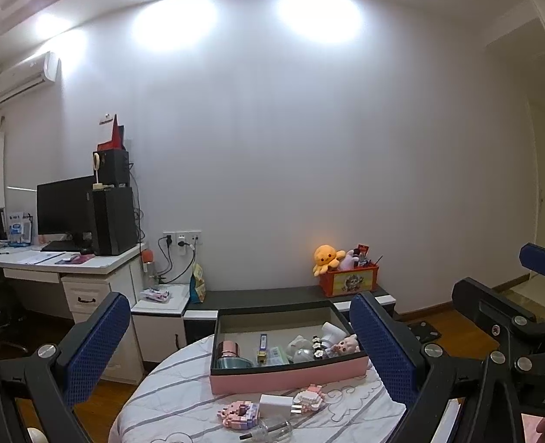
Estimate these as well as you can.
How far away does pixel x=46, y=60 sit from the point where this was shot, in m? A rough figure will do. 1.16
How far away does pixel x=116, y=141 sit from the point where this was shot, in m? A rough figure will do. 1.25
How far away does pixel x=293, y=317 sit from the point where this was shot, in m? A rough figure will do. 0.61
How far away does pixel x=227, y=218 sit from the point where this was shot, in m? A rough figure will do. 1.57
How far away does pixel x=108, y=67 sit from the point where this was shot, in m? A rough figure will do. 1.38
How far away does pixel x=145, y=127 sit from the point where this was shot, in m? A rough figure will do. 1.46
